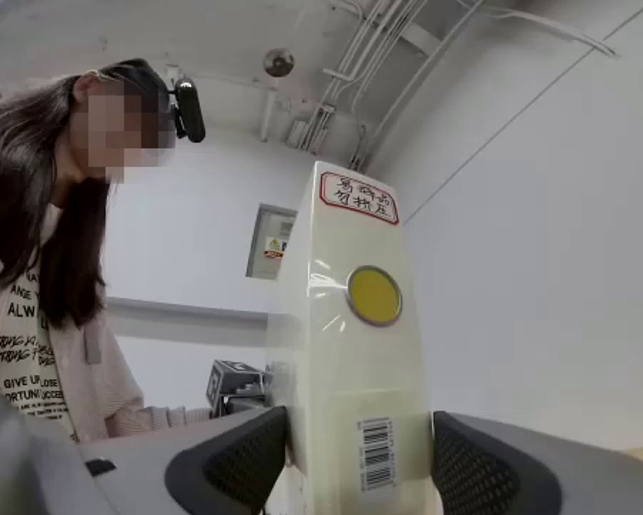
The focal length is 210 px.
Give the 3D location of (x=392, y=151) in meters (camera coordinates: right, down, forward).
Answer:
(0.526, -0.837, 1.572)

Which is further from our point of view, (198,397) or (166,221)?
(166,221)

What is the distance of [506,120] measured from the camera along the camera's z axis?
2.368 feet

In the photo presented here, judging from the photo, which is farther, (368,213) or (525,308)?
(525,308)

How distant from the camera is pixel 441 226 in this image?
1.024 metres

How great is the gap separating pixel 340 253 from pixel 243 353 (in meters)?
1.079

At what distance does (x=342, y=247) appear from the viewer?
104 mm

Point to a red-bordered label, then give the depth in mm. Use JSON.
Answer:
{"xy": [361, 194], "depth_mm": 113}

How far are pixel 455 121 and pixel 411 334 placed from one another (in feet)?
4.716

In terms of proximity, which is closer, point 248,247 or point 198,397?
point 198,397

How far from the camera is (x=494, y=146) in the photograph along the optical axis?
2.565 feet

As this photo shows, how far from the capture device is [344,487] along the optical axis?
5.8 cm

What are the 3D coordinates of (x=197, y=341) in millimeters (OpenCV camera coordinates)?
(-622, 388, 952)

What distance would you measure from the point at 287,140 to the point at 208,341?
1513 mm

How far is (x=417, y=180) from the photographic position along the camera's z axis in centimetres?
126.4

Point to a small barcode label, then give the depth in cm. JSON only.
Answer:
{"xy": [375, 457], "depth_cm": 6.6}

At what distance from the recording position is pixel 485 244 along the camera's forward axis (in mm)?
766

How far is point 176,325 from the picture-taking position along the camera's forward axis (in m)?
0.956

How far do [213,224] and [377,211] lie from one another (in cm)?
124.0

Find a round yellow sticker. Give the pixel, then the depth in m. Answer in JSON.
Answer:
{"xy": [372, 294], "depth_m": 0.097}
